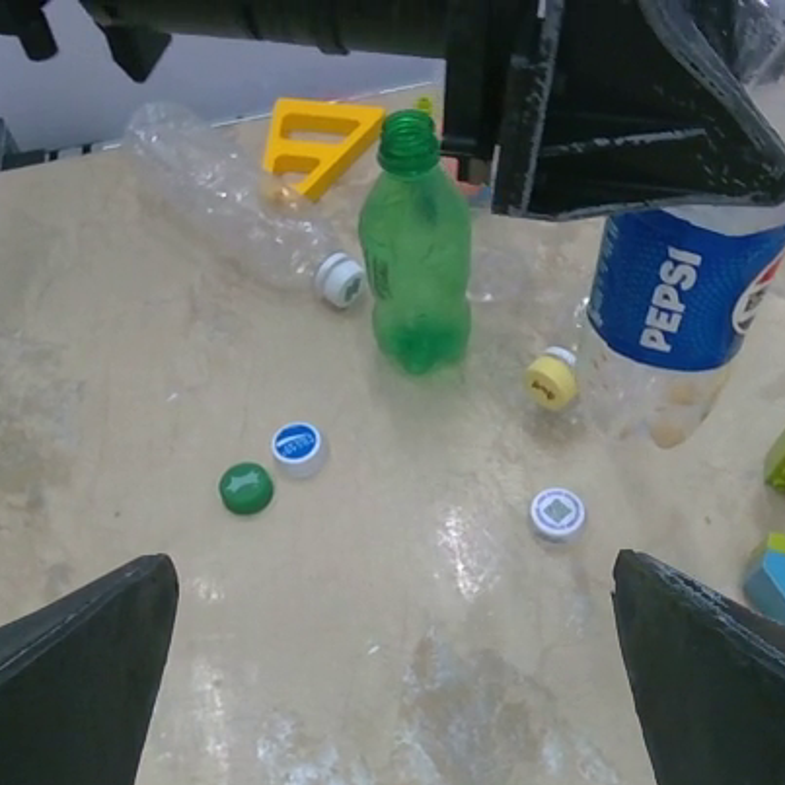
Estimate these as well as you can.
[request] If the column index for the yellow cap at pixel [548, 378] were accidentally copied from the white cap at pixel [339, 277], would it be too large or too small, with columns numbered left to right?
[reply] too small
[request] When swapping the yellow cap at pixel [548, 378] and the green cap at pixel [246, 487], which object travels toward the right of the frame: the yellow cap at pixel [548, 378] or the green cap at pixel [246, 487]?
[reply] the green cap
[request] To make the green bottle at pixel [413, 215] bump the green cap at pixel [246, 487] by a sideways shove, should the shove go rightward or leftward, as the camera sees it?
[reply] leftward
